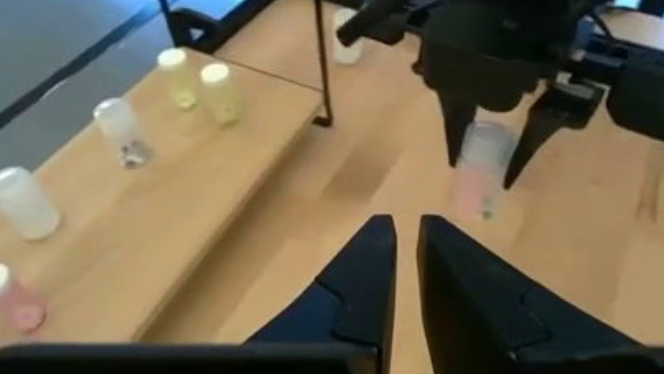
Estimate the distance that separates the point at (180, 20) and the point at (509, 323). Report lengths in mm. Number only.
695

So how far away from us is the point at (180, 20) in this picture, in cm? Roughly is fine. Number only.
68

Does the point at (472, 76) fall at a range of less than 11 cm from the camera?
no

